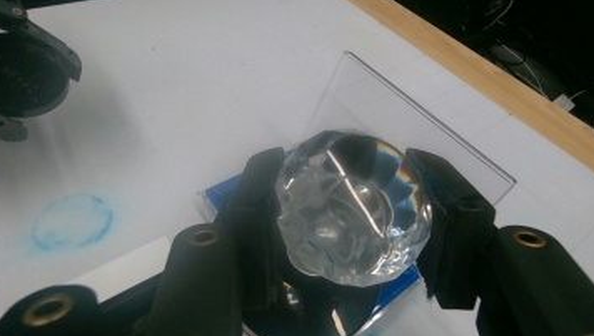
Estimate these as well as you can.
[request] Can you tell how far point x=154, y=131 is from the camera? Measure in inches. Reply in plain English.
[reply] Relative to the camera, point x=154, y=131 sits at a depth of 12.2 in.
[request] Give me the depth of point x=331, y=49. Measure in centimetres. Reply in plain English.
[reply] In this image, the depth of point x=331, y=49 is roughly 41.3 cm.
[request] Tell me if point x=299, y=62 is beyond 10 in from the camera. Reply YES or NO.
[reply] YES
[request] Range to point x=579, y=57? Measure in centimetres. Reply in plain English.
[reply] Point x=579, y=57 has a depth from the camera of 144.8 cm.
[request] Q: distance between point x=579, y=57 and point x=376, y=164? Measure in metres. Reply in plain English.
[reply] The segment joining point x=579, y=57 and point x=376, y=164 has a length of 1.851 m.
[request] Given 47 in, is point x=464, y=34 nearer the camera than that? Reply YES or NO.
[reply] NO
